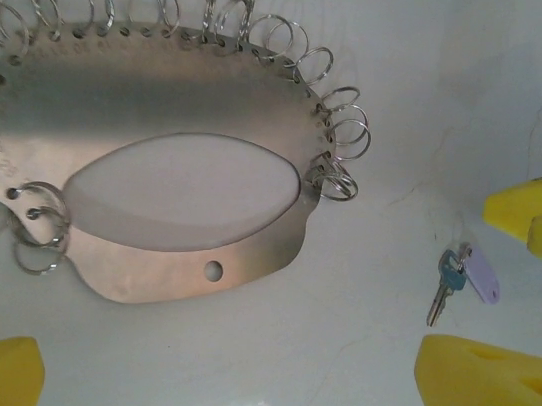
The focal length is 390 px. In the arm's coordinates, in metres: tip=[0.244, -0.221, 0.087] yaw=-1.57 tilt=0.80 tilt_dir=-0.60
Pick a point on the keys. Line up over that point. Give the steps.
Keys: at (450, 282)
Spot straight below the gripper: (139, 327)
Gap right in the picture ≈ 0.201 m
Gap up in the picture ≈ 0.014 m
Picture right, in the arm's axes = (cos(yaw), sin(yaw)) = (cos(-1.57), sin(-1.57)) = (0.001, -1.000)
Picture up, in the arm's axes = (-sin(yaw), cos(yaw)) = (1.000, 0.001)
Move = gap right × picture right + gap up × picture up = 0.201 × (0.001, -1.000) + 0.014 × (1.000, 0.001) = (0.014, -0.201) m
Target = tip + move = (0.244, -0.221) + (0.014, -0.201) = (0.258, -0.422) m
Distance to move = √(0.014² + (-0.201)²) = 0.201 m
Lined up already (within 0.02 m)? 0.201 ≥ 0.02, so no
